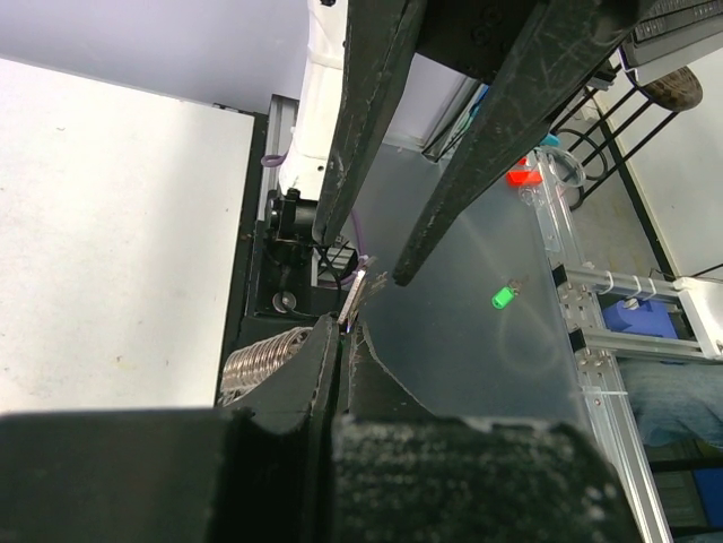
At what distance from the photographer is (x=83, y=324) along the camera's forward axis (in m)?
0.491

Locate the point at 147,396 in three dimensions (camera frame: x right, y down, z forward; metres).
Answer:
(-0.229, 0.130, 0.478)

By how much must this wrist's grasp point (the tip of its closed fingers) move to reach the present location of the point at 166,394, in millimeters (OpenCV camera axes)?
(-206, 112, 335)

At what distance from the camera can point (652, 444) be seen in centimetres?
79.5

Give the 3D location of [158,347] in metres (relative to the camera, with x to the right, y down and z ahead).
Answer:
(-0.229, 0.081, 0.505)

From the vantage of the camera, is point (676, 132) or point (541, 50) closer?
point (541, 50)

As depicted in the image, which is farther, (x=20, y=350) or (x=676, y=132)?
(x=676, y=132)

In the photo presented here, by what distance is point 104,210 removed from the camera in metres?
0.562

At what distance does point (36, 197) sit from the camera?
0.542m

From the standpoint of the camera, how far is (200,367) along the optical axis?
0.510 meters

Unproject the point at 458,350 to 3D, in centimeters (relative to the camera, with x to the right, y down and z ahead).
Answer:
(14.1, 10.5, 63.4)

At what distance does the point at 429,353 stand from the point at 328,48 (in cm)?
40.2

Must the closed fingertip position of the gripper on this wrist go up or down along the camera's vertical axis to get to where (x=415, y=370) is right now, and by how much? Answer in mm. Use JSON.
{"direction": "down", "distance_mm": 109}

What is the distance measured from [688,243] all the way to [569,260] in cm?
181.0

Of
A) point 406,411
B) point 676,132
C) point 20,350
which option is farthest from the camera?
point 676,132

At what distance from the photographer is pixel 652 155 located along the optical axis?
234.1 centimetres

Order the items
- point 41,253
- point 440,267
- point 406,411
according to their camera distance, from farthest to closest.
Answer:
point 440,267 → point 41,253 → point 406,411

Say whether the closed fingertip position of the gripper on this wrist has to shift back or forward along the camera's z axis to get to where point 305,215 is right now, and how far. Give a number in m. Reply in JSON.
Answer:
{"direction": "forward", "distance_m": 0.337}

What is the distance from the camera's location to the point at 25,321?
47.4 cm

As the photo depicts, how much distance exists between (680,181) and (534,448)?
271.7cm

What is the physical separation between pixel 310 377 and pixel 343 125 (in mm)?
63

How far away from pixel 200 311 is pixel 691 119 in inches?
100.87

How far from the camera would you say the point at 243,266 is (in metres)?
0.589

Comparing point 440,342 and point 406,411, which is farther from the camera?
point 440,342

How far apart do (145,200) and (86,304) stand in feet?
0.525

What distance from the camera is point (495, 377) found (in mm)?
632

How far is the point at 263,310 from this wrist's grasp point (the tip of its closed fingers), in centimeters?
42.8
